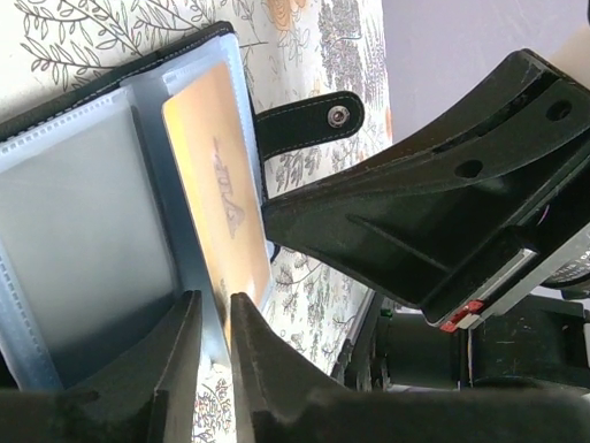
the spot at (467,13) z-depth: 62.0 centimeters.
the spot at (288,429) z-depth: 4.1 centimeters.
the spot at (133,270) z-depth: 12.8 centimeters.
